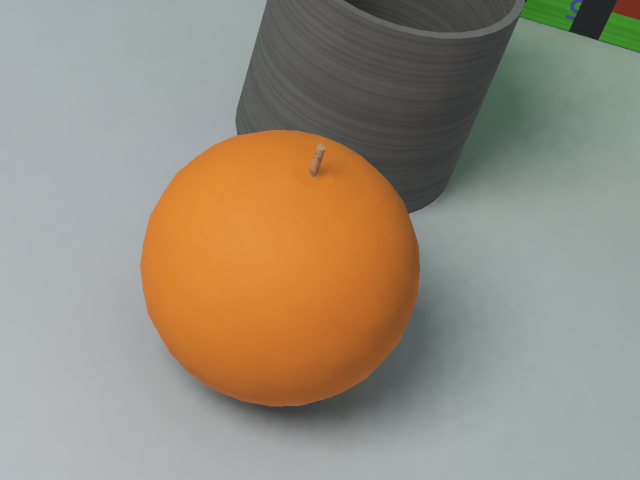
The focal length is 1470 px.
Estimate the true distance between the surface at (x=289, y=282) and the surface at (x=343, y=156). Use millimeters. -> Roughly 47 mm in a straight line.
Checking: how far is the surface at (x=377, y=347) from my camera right now in millimeters? -> It's about 414 mm away.
what's the real distance the surface at (x=513, y=45) to the surface at (x=377, y=347)
Use millimeters. -> Around 242 mm, point to point.
